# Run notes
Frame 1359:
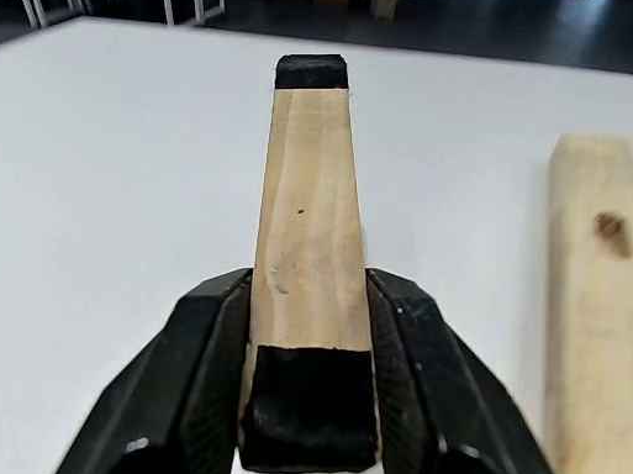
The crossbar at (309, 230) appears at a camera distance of 0.102 m.
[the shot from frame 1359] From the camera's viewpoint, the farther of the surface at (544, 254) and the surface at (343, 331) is the surface at (544, 254).
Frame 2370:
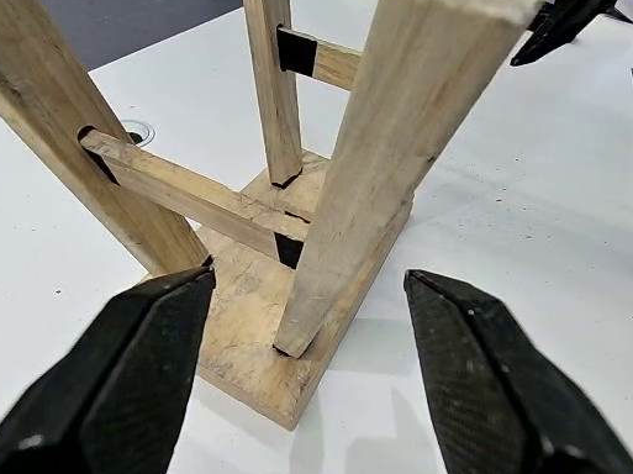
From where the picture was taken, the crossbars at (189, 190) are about 0.144 m away.
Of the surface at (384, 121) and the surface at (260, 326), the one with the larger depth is the surface at (260, 326).
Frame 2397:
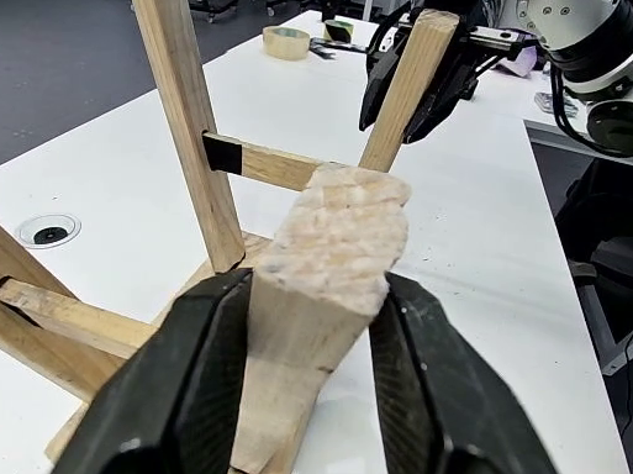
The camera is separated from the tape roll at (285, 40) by 0.948 m.
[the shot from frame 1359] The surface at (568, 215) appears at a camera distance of 0.162 m.
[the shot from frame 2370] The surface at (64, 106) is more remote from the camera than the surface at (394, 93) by 0.082 m.
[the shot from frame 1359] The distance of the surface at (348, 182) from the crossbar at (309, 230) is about 0.022 m.
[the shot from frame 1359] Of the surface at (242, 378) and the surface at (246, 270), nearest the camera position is the surface at (242, 378).
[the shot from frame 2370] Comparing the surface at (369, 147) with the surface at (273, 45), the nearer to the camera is the surface at (369, 147).
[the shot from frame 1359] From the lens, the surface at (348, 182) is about 0.113 m away.
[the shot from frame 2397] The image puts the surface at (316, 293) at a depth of 0.075 m.
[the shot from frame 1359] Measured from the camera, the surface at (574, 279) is 0.128 m away.
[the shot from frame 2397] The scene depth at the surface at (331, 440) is 0.261 m.
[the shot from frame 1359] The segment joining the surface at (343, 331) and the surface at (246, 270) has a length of 0.033 m.
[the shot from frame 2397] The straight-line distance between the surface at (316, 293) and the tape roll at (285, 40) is 1.003 m.
